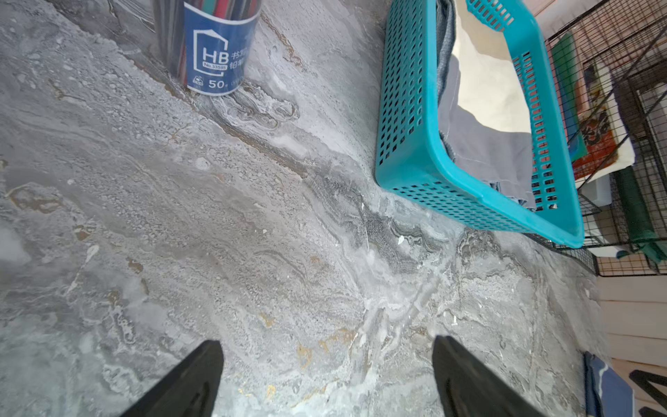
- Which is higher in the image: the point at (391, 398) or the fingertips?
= The fingertips
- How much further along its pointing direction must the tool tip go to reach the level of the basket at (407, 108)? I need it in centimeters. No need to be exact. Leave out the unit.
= 18
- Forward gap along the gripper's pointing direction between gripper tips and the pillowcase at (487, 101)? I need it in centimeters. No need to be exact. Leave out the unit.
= 26
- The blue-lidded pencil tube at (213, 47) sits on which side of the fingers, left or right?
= left
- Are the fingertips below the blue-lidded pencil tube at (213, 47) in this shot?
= Yes
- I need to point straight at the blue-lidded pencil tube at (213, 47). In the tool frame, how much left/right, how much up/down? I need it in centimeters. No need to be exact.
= 8 to the left / 11 up
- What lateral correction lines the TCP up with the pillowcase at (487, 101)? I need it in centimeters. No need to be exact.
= 20 to the right
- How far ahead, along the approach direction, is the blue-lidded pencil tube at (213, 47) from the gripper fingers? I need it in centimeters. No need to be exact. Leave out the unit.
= 12
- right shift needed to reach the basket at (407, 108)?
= Yes
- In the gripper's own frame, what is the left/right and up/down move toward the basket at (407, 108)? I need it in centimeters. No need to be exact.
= 8 to the right / 7 up
